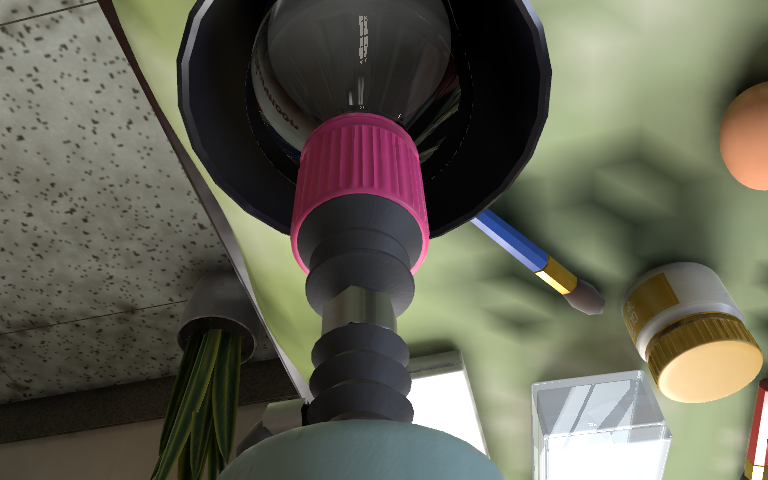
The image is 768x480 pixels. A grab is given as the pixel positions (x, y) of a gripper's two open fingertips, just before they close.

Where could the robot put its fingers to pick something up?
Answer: [[619, 356], [758, 300]]

